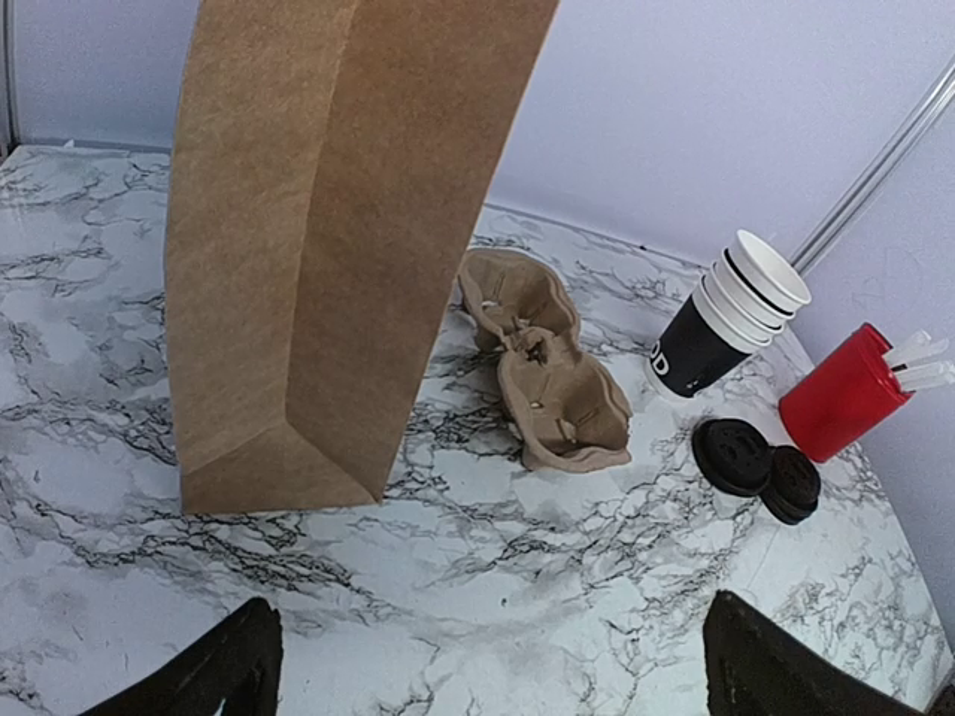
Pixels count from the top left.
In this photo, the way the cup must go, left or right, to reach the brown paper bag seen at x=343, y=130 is left.
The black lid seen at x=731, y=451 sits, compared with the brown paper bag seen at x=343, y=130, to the right in the photo.
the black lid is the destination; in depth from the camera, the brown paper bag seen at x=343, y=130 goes farther
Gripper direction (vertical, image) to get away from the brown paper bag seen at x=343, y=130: down.
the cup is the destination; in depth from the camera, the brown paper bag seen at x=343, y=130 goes farther
